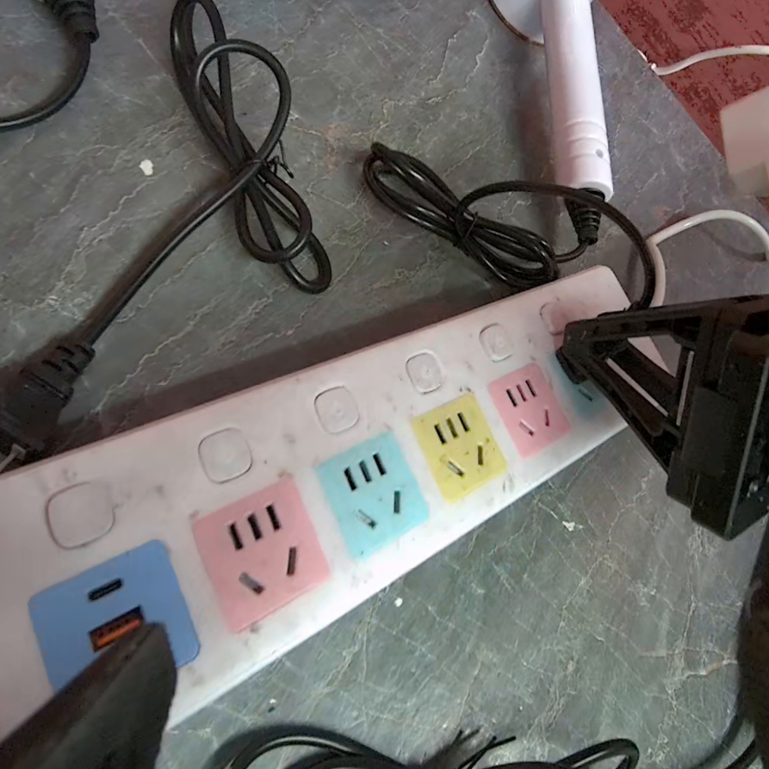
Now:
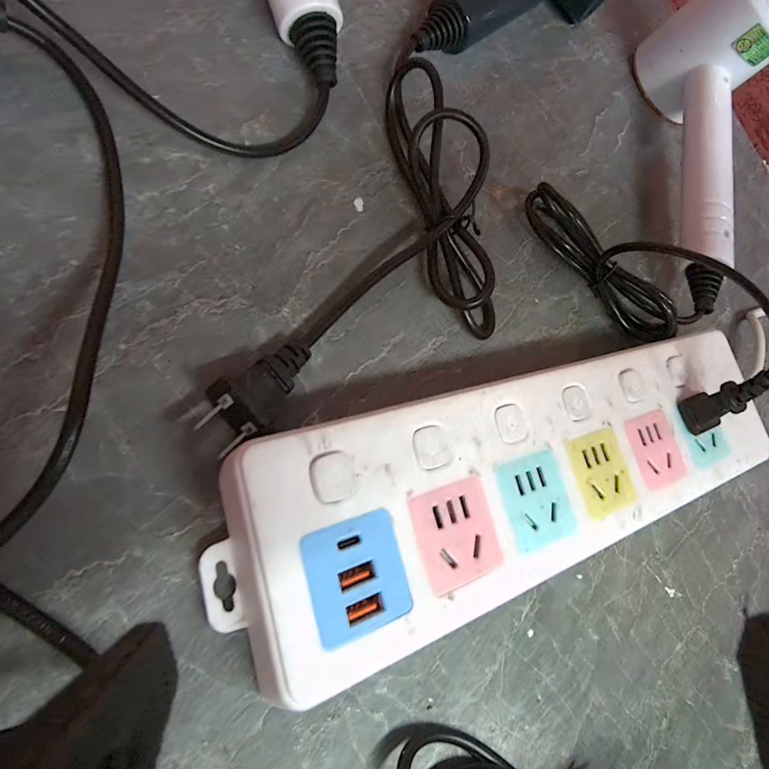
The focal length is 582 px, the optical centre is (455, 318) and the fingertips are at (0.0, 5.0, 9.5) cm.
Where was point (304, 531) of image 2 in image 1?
[36, 589]
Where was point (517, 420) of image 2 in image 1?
[345, 405]
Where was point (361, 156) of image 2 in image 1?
[147, 113]
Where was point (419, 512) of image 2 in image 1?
[209, 535]
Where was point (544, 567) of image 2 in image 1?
[386, 569]
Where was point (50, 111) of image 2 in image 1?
out of view
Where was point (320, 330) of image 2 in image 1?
[105, 320]
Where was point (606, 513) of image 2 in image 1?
[467, 491]
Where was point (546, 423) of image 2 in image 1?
[384, 401]
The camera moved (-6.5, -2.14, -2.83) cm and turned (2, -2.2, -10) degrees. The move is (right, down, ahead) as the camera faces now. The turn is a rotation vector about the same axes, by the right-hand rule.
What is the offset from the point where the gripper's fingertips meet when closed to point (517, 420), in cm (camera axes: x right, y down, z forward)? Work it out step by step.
Match in image 1: (345, 405)
Lens distortion: small
Corrected for the turn = (345, 405) rotated by (-2, 2.2, 10) degrees = (352, 407)
Shift in x = 352 - 517 = -165 px
Pixels from centre = 352 - 455 = -103 px
Depth = (focal length · move right - pixels from centre · move ahead) / shift = (582 · (-6.5) - (-103) · (-2.83)) / (-165) = (-3783 - 291.49) / (-165) = -4074.49 / (-165) = 24.7 cm
Right of the camera ≈ 2.6 cm
Down from the camera ≈ 4.1 cm
From the fingertips = (right, down, depth) - fingertips = (2.6, 4.1, 24.7) - (0.0, 5.0, 9.5) = (2.6, -0.9, 15.2) cm
Is that point where the fingertips would close? no
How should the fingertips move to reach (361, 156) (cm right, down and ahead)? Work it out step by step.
Match in image 1: (147, 113)
Lens distortion: small
Corrected for the turn = (147, 113) rotated by (-2, 2.2, 10) degrees = (216, 92)
Shift in x = 216 - 361 = -145 px
Pixels from centre = 216 - 455 = -239 px
Depth = (focal length · move right - pixels from centre · move ahead) / shift = (582 · (-6.5) - (-239) · (-2.83)) / (-145) = (-3783 - 676.37) / (-145) = -4459.37 / (-145) = 30.8 cm
Right of the camera ≈ -5.0 cm
Down from the camera ≈ -8.1 cm
From the fingertips = (right, down, depth) - fingertips = (-5.0, -8.1, 30.8) - (0.0, 5.0, 9.5) = (-5.0, -13.1, 21.3) cm
Is that point where the fingertips would close? no
